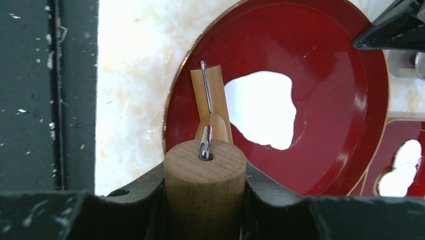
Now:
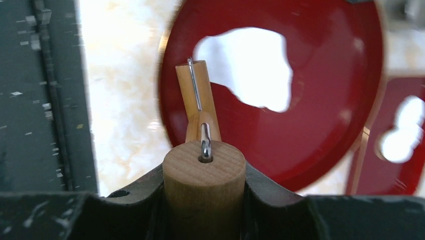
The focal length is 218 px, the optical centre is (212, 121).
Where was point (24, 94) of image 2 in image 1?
[28, 112]
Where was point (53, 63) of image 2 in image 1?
[64, 82]
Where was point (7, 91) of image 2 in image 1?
[11, 108]
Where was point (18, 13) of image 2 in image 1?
[38, 30]
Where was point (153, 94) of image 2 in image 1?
[162, 121]
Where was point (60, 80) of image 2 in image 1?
[67, 99]
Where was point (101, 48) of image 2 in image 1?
[116, 71]
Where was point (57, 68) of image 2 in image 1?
[67, 87]
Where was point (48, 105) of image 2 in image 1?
[52, 124]
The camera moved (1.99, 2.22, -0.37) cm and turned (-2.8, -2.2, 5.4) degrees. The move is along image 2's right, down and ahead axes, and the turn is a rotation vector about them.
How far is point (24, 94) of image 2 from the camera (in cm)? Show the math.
Same point in image 1: (28, 112)
Lens distortion: small
With the camera's turn undone = (28, 112) rotated by (2.8, 2.2, -5.4) degrees = (41, 118)
Disparity in y = 118 - 94 = 24 px
Pixels from centre = 118 - 121 = -3 px
Depth = (focal length · move down - pixels from centre · move ahead) / disparity = (218 · 2.22 - (-3) · (-0.37)) / 24 = (483.96 - 1.11) / 24 = 482.85 / 24 = 20.1 cm
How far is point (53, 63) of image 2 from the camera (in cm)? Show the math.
Same point in image 1: (64, 82)
Lens distortion: small
With the camera's turn undone = (64, 82) rotated by (2.8, 2.2, -5.4) degrees = (71, 86)
Disparity in y = 86 - 63 = 23 px
Pixels from centre = 86 - 121 = -35 px
Depth = (focal length · move down - pixels from centre · move ahead) / disparity = (218 · 2.22 - (-35) · (-0.37)) / 23 = (483.96 - 12.95) / 23 = 471.01 / 23 = 20.5 cm
